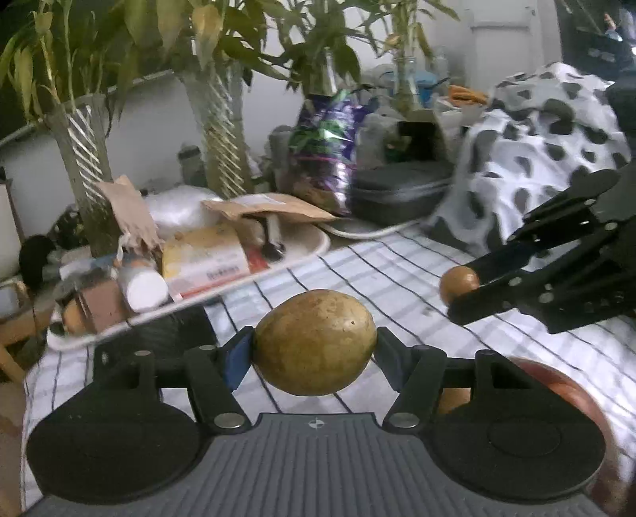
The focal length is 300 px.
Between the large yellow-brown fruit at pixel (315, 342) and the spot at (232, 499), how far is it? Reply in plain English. Straight-line distance, the spot at (232, 499) to the large yellow-brown fruit at pixel (315, 342): 8.2 cm.
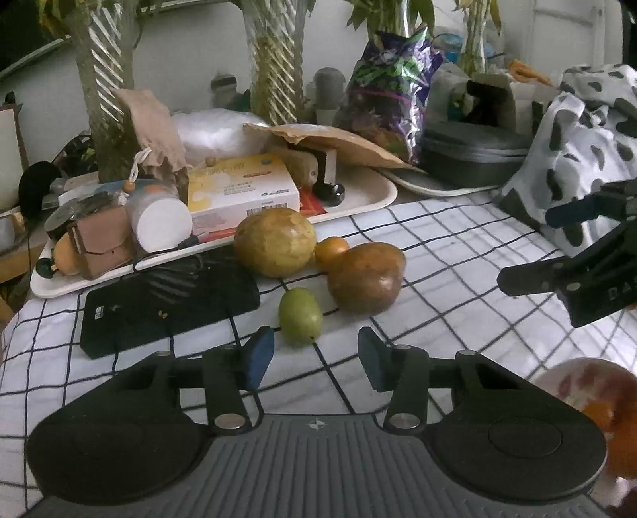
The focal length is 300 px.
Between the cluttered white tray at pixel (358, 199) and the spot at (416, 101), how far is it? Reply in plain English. Straight-line distance, the spot at (416, 101) to the cluttered white tray at pixel (358, 199): 16.5 cm.
